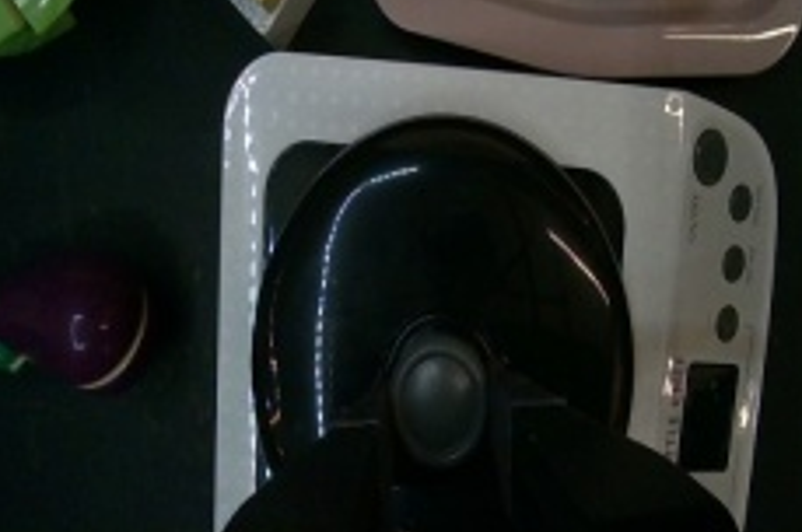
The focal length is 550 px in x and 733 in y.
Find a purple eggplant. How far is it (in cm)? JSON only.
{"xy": [68, 316], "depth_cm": 17.4}
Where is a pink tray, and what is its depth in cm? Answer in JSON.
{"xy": [576, 19], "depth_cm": 19.0}
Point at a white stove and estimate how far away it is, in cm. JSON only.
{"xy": [295, 124], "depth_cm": 17.0}
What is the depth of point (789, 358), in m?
0.202
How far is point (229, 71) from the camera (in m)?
0.200
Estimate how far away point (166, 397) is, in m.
0.212
